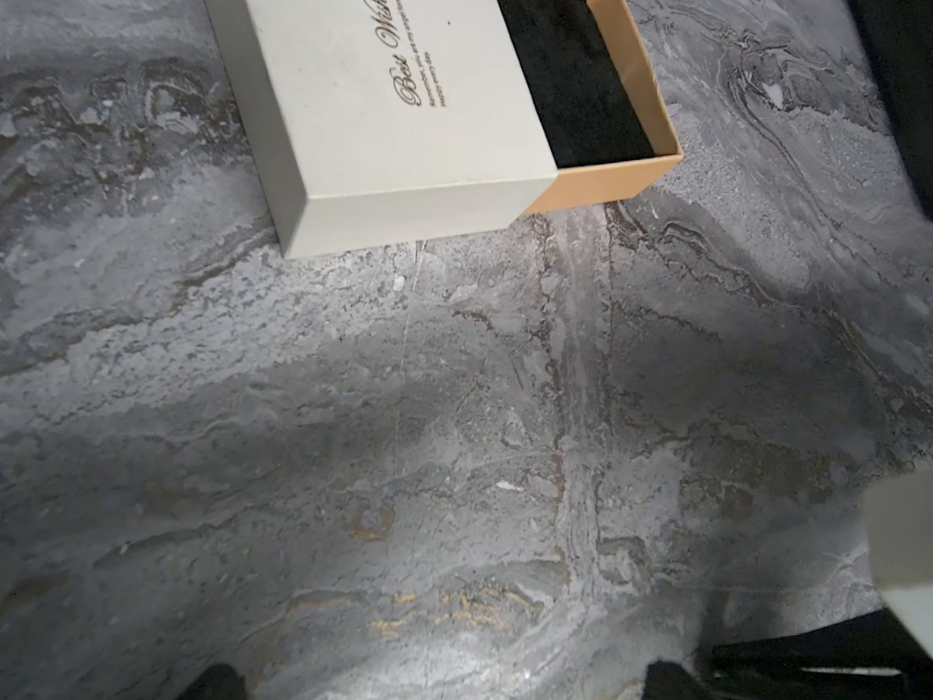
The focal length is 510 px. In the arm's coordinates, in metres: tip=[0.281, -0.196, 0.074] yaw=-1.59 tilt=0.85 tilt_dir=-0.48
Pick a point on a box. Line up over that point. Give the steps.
Box: pixel (400, 117)
Going straight down, the gripper lands at: (349, 645)
Error right in the image ≈ -0.004 m
Error up in the image ≈ 0.141 m
Image right, in the arm's axes = (cos(yaw), sin(yaw)) = (cos(-1.59), sin(-1.59)) = (-0.019, -1.000)
Image up, in the arm's axes = (-sin(yaw), cos(yaw)) = (1.000, -0.019)
Move = error right × image right + error up × image up = -0.004 × (-0.019, -1.000) + 0.141 × (1.000, -0.019) = (0.141, 0.001) m
New position = tip + move = (0.281, -0.196) + (0.141, 0.001) = (0.422, -0.195) m
Distance to move = √(0.141² + 0.001²) = 0.141 m
Already lined up (within 0.02 m)? 0.141 ≥ 0.02, so no
